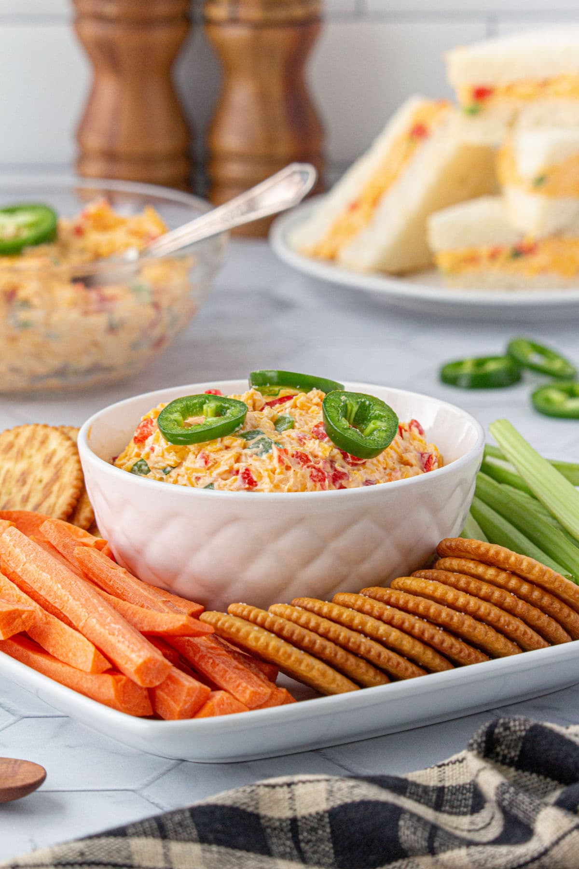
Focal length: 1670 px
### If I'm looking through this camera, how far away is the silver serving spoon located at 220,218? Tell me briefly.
73.0 centimetres.

